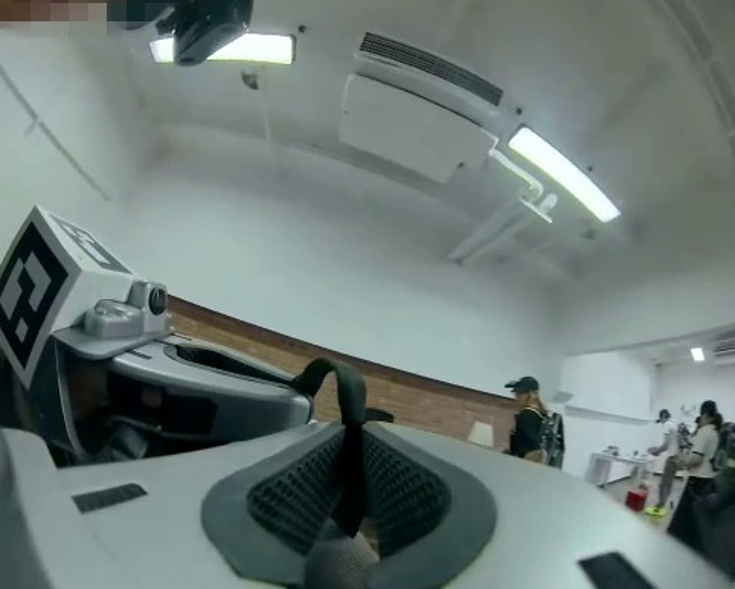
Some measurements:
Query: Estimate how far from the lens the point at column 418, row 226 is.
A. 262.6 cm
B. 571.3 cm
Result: A
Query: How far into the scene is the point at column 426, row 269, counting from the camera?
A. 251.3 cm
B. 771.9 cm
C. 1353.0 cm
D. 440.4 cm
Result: A
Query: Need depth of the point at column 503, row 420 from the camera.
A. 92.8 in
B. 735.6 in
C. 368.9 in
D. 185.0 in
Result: A
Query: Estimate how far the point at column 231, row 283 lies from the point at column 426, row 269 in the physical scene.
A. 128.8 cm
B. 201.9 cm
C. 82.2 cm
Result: B
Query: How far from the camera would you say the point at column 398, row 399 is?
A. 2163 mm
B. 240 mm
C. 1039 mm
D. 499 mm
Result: A
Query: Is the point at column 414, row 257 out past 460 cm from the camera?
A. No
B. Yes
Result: A
